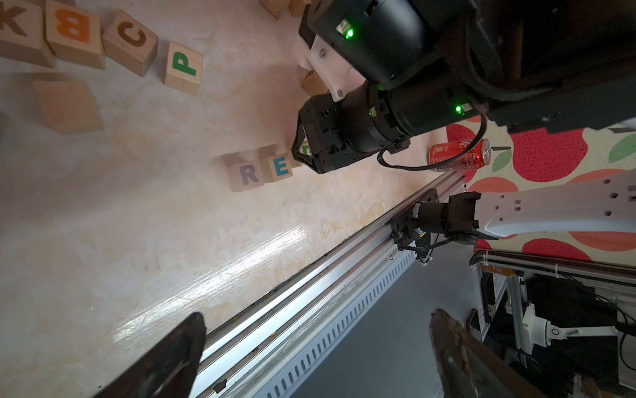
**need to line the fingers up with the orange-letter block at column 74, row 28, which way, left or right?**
Left.

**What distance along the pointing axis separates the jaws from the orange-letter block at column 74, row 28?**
0.143 meters.

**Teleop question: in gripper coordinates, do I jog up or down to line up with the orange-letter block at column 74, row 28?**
Up.

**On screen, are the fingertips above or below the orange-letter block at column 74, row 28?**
Below.

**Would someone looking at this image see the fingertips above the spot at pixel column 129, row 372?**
Yes.

